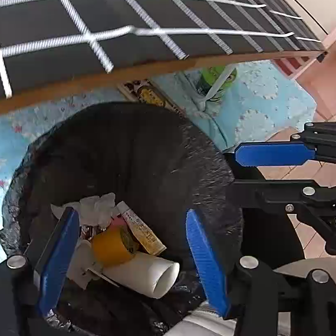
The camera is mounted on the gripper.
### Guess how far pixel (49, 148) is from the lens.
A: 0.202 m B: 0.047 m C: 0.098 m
A: 0.202 m

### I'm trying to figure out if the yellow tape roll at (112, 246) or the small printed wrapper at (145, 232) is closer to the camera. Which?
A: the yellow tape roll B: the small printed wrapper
A: the yellow tape roll

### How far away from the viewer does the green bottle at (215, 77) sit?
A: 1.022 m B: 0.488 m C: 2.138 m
B: 0.488 m

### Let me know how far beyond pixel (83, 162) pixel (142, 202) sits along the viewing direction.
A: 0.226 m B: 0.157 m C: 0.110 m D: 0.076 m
D: 0.076 m

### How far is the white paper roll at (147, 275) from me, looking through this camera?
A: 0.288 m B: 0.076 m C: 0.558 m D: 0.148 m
A: 0.288 m

